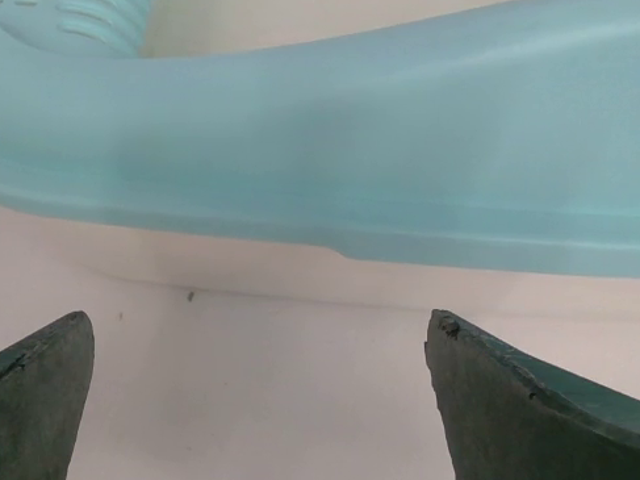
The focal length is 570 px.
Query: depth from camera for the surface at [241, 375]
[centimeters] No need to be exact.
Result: 25 centimeters.
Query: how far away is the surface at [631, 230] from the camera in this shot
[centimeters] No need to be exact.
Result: 18 centimeters.
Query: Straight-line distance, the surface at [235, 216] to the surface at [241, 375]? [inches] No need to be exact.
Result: 4 inches.
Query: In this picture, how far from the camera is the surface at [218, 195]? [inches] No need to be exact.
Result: 7 inches.
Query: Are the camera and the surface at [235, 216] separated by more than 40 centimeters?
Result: No.
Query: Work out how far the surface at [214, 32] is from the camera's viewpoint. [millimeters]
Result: 364 millimeters.
